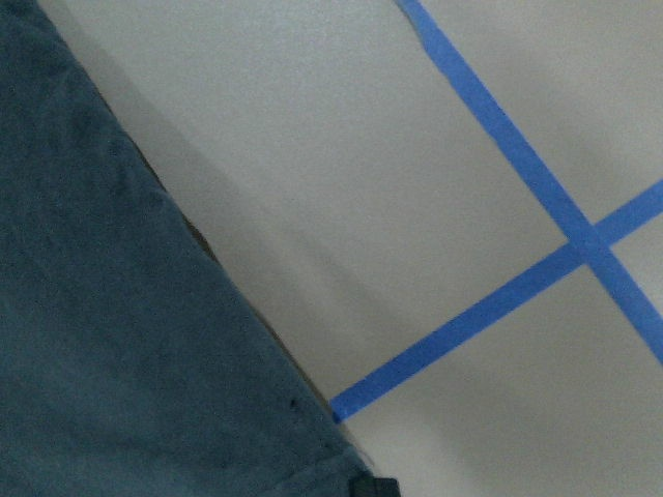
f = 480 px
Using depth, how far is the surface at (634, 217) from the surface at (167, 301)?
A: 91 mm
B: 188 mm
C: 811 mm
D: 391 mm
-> B: 188 mm
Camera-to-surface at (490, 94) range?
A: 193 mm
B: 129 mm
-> A: 193 mm
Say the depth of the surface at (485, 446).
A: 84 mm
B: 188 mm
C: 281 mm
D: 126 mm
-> B: 188 mm
